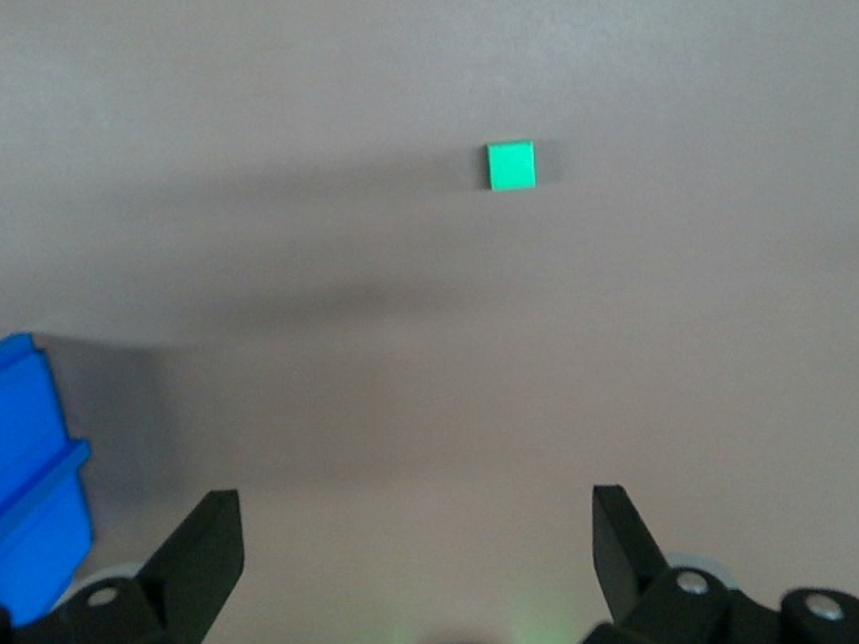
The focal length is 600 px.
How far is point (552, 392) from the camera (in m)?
0.566
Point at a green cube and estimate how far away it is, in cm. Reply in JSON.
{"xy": [511, 165], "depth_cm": 47.4}
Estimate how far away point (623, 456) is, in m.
0.587
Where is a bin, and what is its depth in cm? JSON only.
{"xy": [14, 472], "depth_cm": 50.8}
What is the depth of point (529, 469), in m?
0.593
